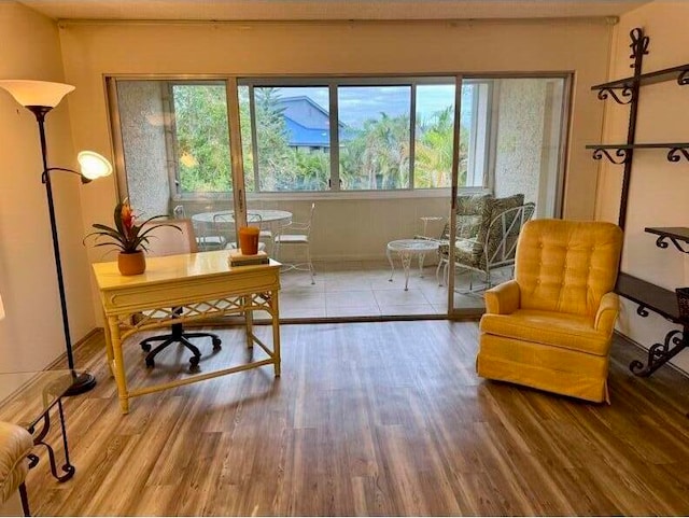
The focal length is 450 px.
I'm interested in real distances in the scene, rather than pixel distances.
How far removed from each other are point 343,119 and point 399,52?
7.32 ft

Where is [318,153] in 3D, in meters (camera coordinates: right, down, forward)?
(-0.34, -1.34, 5.79)

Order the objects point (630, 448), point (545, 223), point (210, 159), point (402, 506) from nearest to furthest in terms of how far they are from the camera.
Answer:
point (402, 506), point (630, 448), point (545, 223), point (210, 159)

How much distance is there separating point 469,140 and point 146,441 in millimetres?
3297

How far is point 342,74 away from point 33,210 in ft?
7.94

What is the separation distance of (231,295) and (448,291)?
2114 millimetres

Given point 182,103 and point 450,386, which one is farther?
point 182,103

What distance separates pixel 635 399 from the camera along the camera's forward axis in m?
2.69

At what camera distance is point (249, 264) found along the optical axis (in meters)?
2.78

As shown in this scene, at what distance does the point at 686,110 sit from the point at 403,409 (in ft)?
8.42

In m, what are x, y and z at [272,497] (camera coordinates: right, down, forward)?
(-0.30, 1.01, 1.93)

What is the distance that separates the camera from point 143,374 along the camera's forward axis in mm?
3088

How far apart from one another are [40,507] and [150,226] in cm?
200

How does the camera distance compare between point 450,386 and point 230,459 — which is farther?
point 450,386

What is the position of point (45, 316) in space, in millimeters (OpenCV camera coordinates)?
(-2080, 397, 3160)

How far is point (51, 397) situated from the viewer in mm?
1804

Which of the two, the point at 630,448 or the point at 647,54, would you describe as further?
the point at 647,54

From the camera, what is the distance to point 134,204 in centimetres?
382

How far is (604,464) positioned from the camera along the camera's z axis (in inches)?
83.3

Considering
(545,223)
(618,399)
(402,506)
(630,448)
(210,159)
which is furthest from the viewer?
(210,159)

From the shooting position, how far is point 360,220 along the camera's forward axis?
5.91 meters

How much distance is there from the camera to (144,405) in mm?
2688

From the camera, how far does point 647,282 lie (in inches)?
129
